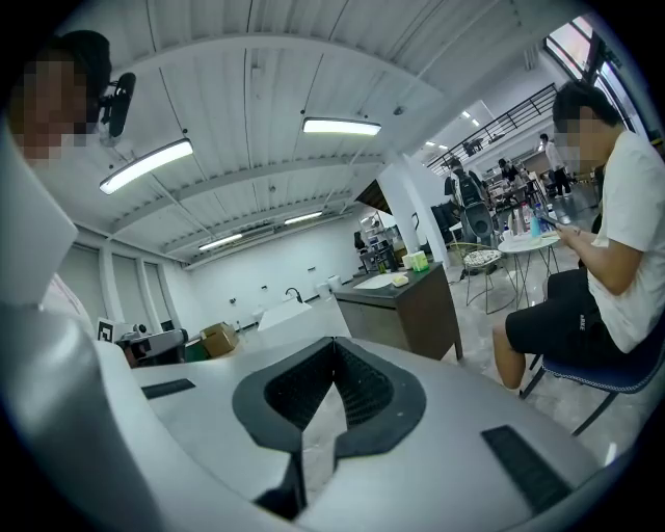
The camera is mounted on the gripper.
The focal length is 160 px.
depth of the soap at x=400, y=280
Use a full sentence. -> The estimated depth of the soap at x=400, y=280 from the camera is 78 cm.
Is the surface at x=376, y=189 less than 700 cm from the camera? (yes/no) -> Yes
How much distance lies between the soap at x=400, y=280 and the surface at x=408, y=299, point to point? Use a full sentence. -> The actual distance between the soap at x=400, y=280 and the surface at x=408, y=299 is close to 11 cm.
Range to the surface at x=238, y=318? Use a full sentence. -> In camera coordinates, the surface at x=238, y=318 has a depth of 446 cm.
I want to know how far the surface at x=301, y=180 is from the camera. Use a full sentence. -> Looking through the camera, the surface at x=301, y=180 is about 318 cm away.
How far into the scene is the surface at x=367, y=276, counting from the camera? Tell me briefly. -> The surface at x=367, y=276 is at a depth of 148 cm.
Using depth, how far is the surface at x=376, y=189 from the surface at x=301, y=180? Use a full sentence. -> The distance from the surface at x=376, y=189 to the surface at x=301, y=180 is 258 cm.
